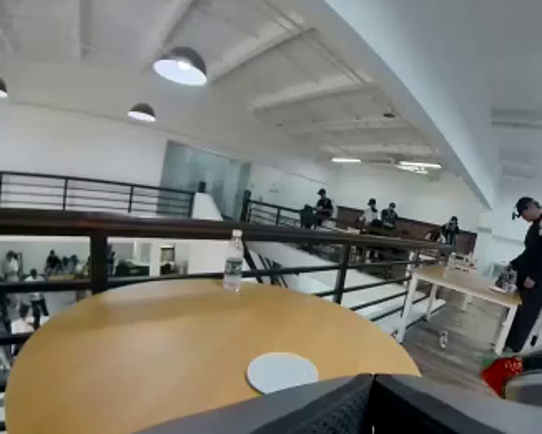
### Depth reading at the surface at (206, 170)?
Around 695 centimetres.

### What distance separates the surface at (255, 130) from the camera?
Around 709 centimetres.

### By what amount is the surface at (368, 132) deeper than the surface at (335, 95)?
Around 82 centimetres.

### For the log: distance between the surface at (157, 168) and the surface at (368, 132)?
Around 500 centimetres.

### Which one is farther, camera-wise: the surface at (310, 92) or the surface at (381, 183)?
The surface at (381, 183).

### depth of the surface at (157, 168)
Around 613 centimetres.

